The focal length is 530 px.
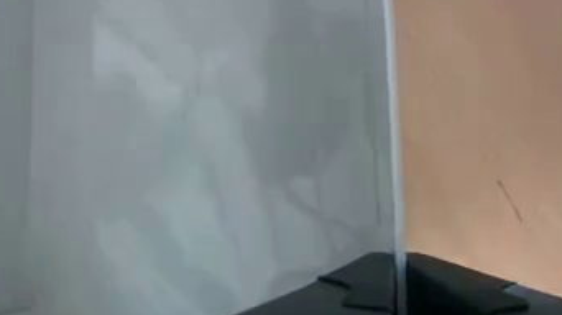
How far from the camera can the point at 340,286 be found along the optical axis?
7.4 cm

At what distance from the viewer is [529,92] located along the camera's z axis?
26.1 centimetres

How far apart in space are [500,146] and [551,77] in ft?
0.142

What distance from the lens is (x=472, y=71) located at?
26.9 centimetres

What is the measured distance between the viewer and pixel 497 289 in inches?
2.72

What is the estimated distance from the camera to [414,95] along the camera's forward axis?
277 millimetres

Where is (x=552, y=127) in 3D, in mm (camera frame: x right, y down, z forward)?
(140, -16, 258)

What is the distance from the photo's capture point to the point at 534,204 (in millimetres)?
261

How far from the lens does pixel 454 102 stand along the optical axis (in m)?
0.272

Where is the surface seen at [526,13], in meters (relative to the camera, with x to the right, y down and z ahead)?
(0.126, -0.074, 0.261)

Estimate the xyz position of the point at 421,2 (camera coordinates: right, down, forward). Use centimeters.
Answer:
(7.4, -8.2, 27.7)

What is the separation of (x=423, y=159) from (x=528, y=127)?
0.186ft

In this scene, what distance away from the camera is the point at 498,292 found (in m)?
0.068

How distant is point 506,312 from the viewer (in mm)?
59

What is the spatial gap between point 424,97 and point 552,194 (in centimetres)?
8.4
